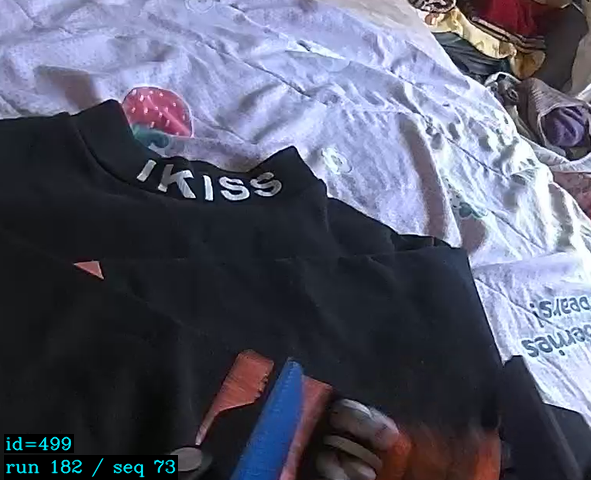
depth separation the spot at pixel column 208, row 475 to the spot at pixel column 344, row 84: 42.2 centimeters
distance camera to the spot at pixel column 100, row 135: 25.5 centimeters
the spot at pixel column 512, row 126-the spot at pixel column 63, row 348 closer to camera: The spot at pixel column 63, row 348
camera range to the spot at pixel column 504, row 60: 158.9 centimeters
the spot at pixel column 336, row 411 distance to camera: 20.1 centimeters
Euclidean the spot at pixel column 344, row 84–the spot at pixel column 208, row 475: 47.5 centimeters
